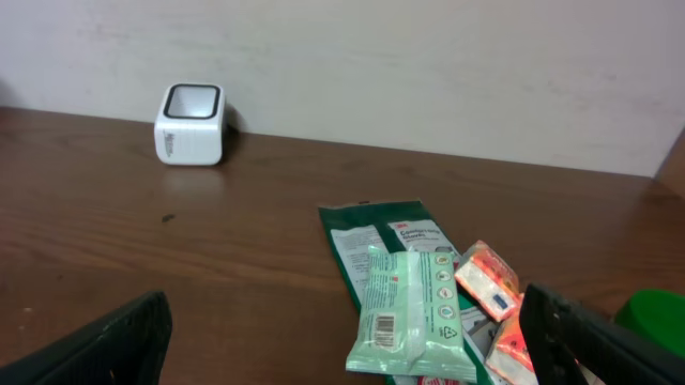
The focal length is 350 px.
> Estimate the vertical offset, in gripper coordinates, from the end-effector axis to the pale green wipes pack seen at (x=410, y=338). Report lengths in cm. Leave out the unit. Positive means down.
12.4
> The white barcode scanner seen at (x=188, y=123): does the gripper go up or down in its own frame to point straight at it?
down
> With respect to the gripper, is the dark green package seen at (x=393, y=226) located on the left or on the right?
right
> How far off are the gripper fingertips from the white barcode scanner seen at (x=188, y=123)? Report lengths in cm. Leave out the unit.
44.6
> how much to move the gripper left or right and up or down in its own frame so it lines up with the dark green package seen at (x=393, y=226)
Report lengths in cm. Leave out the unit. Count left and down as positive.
(-6.0, 13.0)
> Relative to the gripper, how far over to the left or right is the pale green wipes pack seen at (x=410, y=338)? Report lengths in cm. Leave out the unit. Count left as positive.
-4.9
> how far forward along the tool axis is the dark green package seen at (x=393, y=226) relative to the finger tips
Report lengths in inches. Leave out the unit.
10.8
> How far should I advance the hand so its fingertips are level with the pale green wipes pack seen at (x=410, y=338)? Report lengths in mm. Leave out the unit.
106
